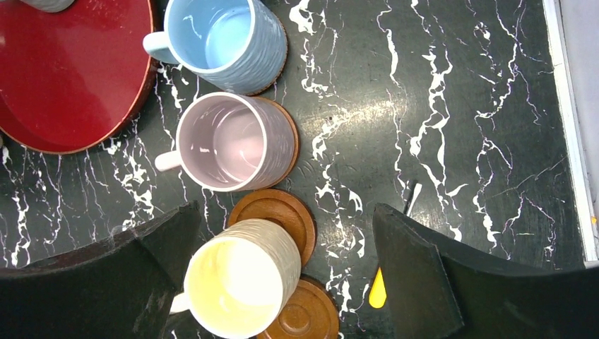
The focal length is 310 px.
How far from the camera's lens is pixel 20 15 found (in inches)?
16.87

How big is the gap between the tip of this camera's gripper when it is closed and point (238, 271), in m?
0.179

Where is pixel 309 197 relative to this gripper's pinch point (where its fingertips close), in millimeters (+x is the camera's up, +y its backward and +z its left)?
(-12, -214, -19)

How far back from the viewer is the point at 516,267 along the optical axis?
0.071m

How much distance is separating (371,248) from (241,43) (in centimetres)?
27.5

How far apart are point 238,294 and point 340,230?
5.27 inches

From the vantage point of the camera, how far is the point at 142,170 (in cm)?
40.9

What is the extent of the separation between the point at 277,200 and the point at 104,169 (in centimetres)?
25.6

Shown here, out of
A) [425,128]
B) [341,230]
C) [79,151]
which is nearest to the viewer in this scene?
[425,128]

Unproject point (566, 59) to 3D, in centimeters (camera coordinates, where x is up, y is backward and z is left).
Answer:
(11.1, -29.7, -26.1)

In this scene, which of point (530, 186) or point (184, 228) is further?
point (530, 186)

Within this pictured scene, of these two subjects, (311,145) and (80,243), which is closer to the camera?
(311,145)

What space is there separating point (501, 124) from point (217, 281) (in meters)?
0.329

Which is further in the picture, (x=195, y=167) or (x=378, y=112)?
(x=378, y=112)

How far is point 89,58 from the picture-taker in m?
0.411

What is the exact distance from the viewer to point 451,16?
0.316 meters

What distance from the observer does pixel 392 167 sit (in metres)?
0.341

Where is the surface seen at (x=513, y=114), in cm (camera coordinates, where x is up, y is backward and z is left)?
(5.9, -31.1, -21.9)

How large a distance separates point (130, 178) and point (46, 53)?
0.709 feet

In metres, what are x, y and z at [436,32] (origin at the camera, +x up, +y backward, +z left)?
(0.148, -0.320, -0.144)

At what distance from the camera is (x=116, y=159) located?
0.417m

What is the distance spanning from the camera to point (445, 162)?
329 millimetres

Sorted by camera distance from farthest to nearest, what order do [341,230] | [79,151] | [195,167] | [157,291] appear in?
[79,151] > [341,230] > [195,167] > [157,291]

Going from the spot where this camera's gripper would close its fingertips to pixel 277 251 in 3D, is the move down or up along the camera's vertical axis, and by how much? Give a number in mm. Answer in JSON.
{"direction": "down", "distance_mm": 55}

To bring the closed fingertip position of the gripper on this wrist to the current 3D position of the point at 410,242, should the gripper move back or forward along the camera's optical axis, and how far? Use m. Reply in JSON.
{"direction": "back", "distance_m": 0.049}

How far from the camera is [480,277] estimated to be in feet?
0.205

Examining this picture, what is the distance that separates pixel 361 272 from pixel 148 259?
0.983 feet
